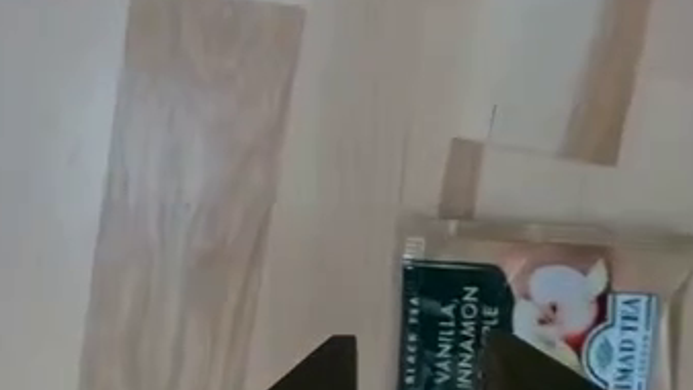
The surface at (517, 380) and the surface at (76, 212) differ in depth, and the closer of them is the surface at (517, 380).
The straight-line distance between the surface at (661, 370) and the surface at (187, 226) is 13.3 cm.
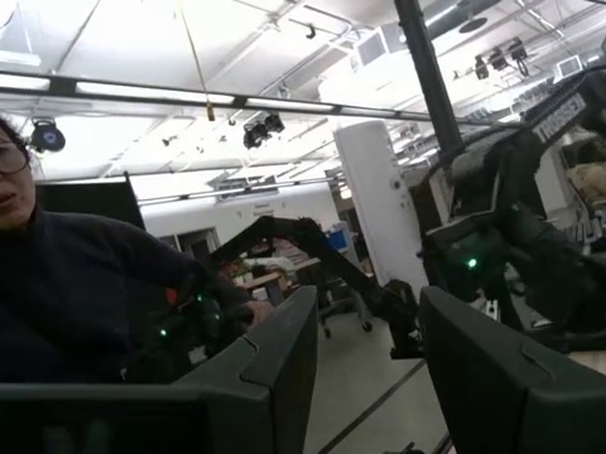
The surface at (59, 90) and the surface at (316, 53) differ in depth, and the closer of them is the surface at (59, 90).
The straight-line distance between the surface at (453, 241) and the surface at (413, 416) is 226.7 cm.
